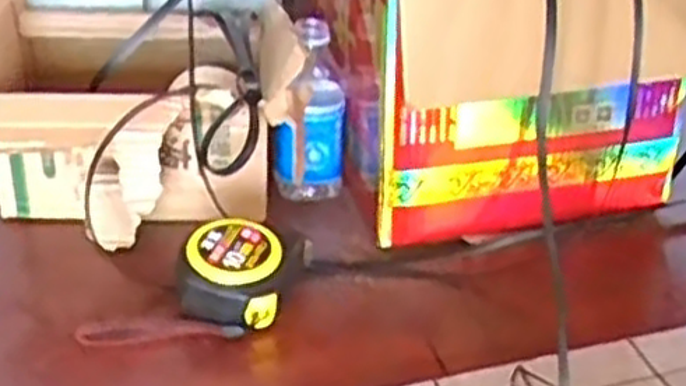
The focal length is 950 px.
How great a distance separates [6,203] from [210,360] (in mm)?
252

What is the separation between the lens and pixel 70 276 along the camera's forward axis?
29.83 inches

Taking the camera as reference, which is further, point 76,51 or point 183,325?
point 76,51

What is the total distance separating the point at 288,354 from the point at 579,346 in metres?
0.218

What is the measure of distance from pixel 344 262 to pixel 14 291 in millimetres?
259

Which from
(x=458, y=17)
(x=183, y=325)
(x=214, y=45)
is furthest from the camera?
(x=214, y=45)

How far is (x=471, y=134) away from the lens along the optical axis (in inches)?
32.68

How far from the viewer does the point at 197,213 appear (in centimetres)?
81.0

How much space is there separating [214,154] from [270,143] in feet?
0.161

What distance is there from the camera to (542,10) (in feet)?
2.227

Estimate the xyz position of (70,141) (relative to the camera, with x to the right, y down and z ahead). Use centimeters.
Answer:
(-20.4, -3.8, 72.5)

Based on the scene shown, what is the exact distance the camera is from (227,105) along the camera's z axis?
77.4cm

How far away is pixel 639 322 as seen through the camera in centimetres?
74.5

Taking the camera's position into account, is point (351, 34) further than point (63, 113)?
Yes

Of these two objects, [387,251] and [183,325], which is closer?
[183,325]

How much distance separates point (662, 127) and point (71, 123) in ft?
1.647

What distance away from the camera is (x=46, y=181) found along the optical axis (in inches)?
31.86

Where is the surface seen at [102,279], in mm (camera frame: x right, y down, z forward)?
(-183, 65, 738)

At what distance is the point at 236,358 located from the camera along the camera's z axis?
70.4 cm

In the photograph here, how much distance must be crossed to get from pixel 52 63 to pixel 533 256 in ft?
1.631

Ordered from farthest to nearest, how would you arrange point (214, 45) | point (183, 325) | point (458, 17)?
point (214, 45) > point (458, 17) > point (183, 325)

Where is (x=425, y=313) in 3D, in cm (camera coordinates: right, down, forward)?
(6.6, 9.7, 75.7)

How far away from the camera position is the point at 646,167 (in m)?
0.852
